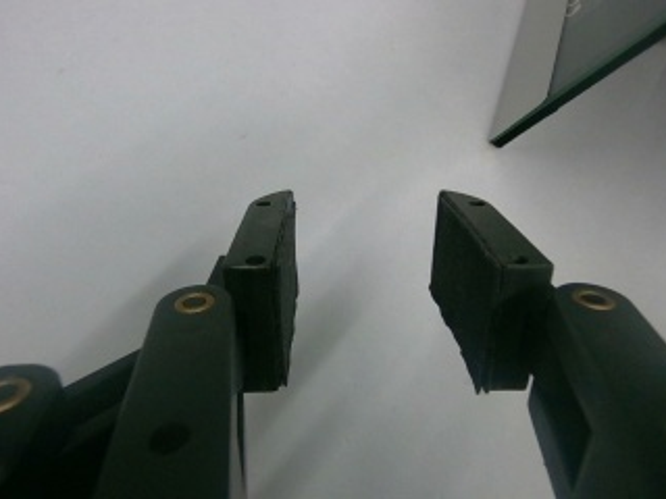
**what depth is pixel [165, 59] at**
Approximately 15.8 cm.

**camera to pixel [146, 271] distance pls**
The camera is 13.2 cm from pixel [146, 271].

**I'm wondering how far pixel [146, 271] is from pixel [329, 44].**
Around 11.0 cm.

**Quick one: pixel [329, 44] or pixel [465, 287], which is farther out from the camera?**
Pixel [329, 44] is farther.

